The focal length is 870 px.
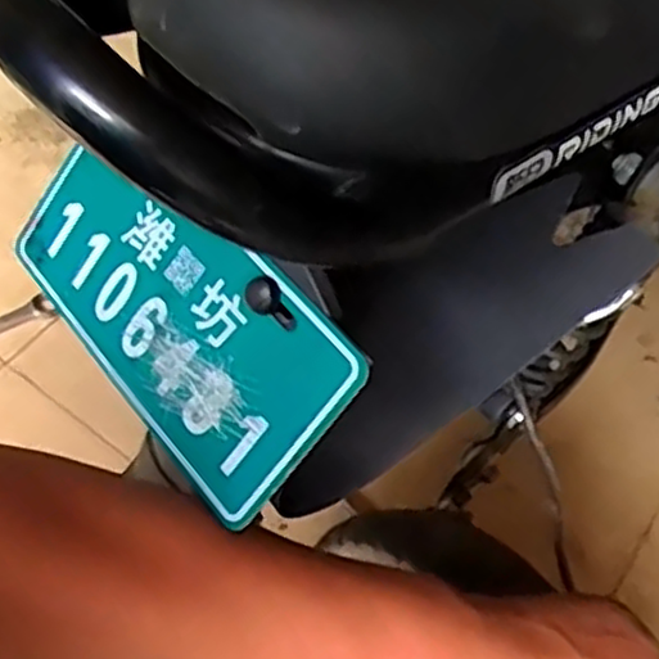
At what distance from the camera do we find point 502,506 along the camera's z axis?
757 millimetres

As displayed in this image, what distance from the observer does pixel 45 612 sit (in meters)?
0.299

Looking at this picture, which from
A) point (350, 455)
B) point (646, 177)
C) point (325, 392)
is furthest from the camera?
point (646, 177)

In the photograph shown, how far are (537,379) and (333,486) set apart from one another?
17.8 centimetres

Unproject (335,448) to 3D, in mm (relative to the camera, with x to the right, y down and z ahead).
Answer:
(2, 53, 393)

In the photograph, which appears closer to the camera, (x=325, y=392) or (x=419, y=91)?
(x=419, y=91)

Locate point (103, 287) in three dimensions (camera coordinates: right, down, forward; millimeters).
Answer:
(-106, -20, 394)

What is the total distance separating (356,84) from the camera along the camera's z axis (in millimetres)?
263

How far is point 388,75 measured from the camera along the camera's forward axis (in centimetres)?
26.5

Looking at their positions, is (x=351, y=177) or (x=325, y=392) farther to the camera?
(x=325, y=392)

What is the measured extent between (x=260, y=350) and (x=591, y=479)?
612 mm

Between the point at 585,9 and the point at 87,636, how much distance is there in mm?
274

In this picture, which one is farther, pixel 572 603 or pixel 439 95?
pixel 572 603

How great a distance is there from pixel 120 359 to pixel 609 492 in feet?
2.044

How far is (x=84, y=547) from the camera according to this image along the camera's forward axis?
30.7 cm

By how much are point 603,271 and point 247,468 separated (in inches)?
7.30

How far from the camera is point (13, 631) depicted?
30.6 cm

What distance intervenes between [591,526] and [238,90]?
69.7 centimetres

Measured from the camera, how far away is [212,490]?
35.8 centimetres

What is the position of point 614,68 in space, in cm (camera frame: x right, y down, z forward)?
(9.5, -8.8, 30.4)

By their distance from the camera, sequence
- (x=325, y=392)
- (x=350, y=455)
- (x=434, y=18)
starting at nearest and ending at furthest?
(x=434, y=18) → (x=325, y=392) → (x=350, y=455)

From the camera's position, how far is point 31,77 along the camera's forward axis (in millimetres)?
246

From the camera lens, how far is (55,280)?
1.351ft
